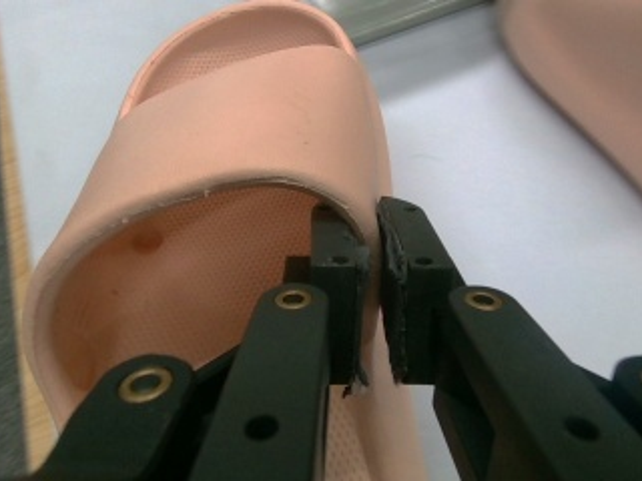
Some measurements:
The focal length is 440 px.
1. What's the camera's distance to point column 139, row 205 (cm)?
Roughly 9.5 cm
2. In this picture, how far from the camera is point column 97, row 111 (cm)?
Roughly 24.6 cm
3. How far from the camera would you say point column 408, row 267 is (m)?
Roughly 0.081 m
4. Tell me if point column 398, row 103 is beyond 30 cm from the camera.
No
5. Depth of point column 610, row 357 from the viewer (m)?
Roughly 0.169 m
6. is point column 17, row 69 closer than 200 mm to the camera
No
